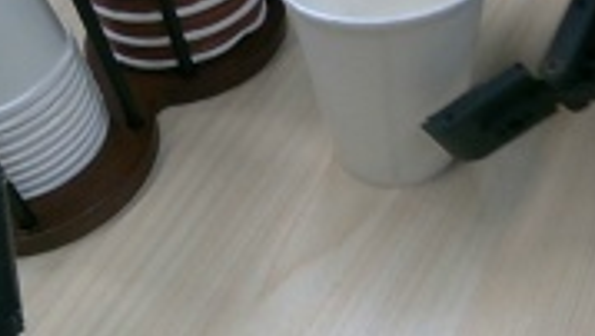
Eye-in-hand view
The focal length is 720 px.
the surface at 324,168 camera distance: 0.308 meters.
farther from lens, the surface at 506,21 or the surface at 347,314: The surface at 506,21.
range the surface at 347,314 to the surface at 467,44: 0.103 meters.
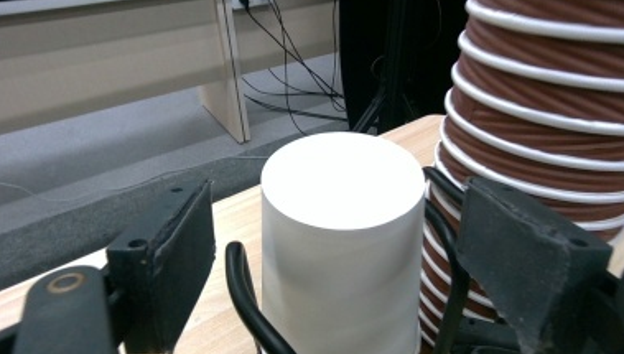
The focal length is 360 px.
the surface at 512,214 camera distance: 0.079 meters.
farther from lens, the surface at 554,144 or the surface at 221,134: The surface at 221,134.
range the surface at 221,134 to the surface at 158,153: 0.307 meters.
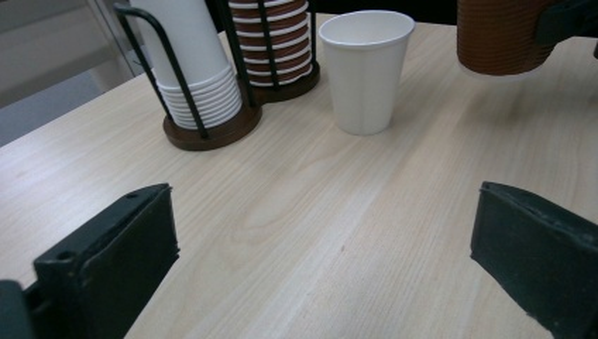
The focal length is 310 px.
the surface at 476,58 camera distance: 0.225 meters.
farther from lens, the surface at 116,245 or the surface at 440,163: The surface at 440,163.
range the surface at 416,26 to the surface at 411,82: 0.172 meters.
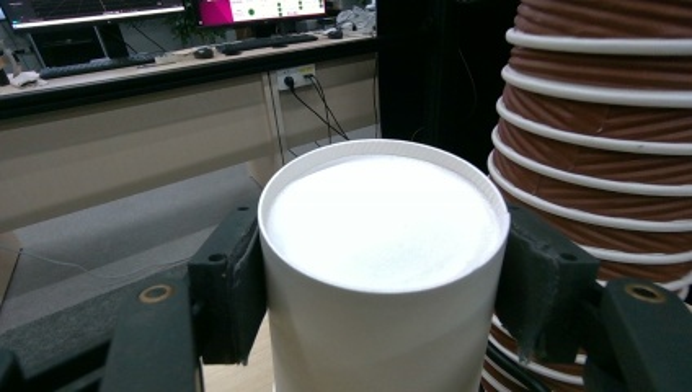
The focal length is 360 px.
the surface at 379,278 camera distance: 0.072 meters.
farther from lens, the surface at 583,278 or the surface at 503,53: The surface at 503,53.
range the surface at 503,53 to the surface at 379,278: 1.330 meters.
